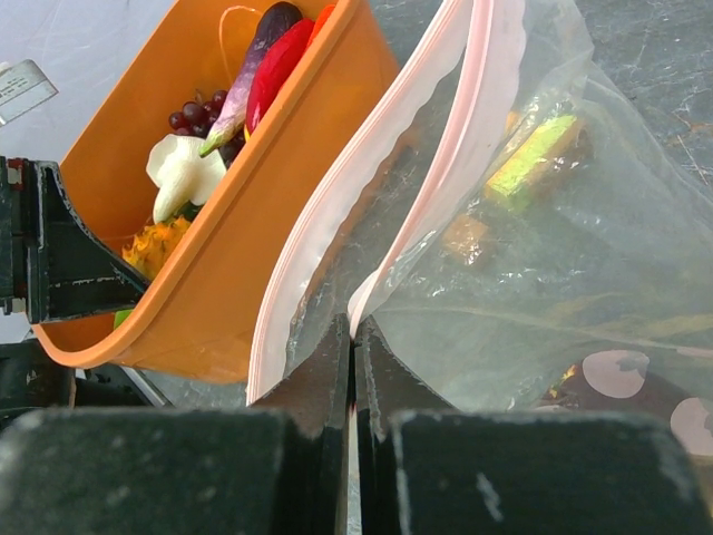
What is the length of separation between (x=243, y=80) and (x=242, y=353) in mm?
263

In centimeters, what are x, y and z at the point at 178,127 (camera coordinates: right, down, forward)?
(-19.3, -15.2, 52.2)

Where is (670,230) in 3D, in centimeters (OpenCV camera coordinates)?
(21.0, -2.5, 31.9)

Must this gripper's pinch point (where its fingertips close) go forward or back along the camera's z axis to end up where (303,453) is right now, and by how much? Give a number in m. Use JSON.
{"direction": "back", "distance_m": 0.106}

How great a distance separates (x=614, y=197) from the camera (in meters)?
0.337

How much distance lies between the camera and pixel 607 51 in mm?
406

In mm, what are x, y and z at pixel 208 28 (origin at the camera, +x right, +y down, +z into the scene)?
(-163, -264, 530)

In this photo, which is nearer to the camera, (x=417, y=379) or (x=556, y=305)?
(x=417, y=379)

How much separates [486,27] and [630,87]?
0.341 metres

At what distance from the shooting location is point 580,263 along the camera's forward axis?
0.321m

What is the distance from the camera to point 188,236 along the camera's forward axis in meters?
0.313

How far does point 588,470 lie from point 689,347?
0.318m

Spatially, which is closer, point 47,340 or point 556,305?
point 556,305

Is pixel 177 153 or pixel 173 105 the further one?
pixel 173 105

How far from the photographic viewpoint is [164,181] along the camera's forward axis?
1.601ft

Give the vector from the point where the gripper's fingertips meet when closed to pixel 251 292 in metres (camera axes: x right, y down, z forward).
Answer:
(-0.082, 0.002, 0.231)

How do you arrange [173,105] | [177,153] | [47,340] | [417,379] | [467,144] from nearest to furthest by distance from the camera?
[417,379], [467,144], [47,340], [177,153], [173,105]

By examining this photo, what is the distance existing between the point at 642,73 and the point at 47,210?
1.464 ft

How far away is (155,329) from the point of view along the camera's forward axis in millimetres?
326

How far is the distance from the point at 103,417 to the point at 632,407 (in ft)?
1.064

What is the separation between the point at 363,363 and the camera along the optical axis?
10.3 centimetres

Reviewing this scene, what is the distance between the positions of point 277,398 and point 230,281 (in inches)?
11.21

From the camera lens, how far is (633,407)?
28.9 centimetres

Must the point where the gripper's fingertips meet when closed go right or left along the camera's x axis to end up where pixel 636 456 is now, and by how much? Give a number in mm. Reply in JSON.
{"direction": "right", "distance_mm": 20}

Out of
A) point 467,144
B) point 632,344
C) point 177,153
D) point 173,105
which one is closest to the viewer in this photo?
point 467,144

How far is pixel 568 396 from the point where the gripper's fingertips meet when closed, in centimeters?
21.8

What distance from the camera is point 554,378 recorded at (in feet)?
1.022
